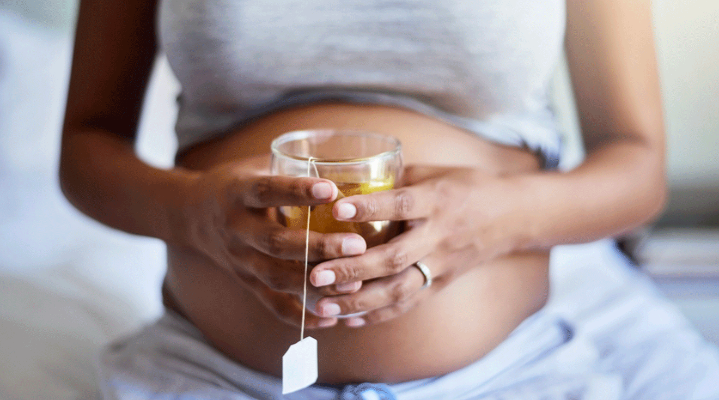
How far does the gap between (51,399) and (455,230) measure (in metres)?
0.55

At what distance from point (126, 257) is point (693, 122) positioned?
1.34 meters

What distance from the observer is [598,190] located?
26.6 inches

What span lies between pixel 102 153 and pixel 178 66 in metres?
0.15

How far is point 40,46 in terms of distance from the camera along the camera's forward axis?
1379mm

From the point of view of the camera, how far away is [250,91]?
0.67 m

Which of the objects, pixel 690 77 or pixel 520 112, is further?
pixel 690 77

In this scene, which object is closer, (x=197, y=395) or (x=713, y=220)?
(x=197, y=395)

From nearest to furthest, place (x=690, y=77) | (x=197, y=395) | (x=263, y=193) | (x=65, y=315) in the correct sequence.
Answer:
(x=263, y=193), (x=197, y=395), (x=65, y=315), (x=690, y=77)

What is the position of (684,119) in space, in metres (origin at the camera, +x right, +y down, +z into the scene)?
(0.79, -0.20, 1.34)

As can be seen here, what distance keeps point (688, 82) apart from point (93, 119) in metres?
1.28

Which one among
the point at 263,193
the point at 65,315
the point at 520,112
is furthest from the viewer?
the point at 65,315

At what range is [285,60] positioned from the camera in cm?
64

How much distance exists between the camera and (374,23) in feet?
2.07

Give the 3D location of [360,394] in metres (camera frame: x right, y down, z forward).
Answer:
(0.00, 0.19, 0.54)

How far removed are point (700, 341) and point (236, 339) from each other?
67cm

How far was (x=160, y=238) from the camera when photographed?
64 centimetres

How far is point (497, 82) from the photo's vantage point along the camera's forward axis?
646 mm

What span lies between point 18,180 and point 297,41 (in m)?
0.98

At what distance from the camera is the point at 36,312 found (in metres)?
0.88

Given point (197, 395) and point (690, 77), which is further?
point (690, 77)

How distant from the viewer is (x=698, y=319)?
1236mm

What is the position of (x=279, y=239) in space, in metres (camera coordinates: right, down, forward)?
(-0.06, 0.03, 0.45)
